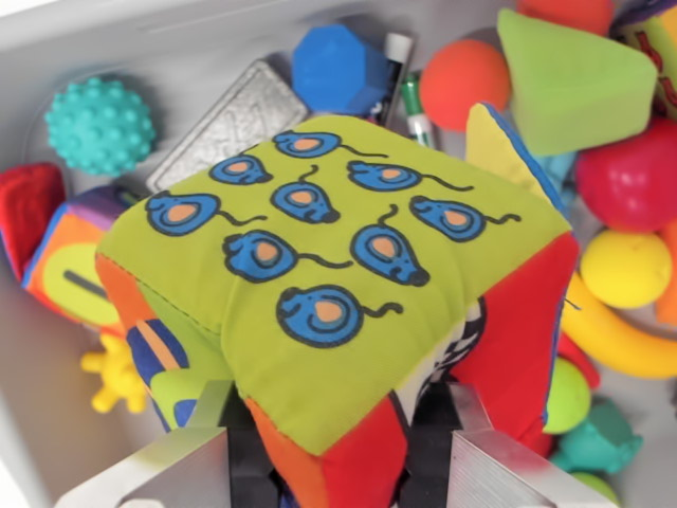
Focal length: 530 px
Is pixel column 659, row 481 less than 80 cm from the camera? yes
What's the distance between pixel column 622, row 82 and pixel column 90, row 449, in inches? Roughly 18.2 in.
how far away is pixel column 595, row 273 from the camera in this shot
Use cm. Estimated at 40.1 cm.
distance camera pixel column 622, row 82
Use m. Its depth is about 0.301 m.
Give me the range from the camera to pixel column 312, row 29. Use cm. About 34.5 cm from the camera.
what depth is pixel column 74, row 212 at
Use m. Approximately 0.359 m.
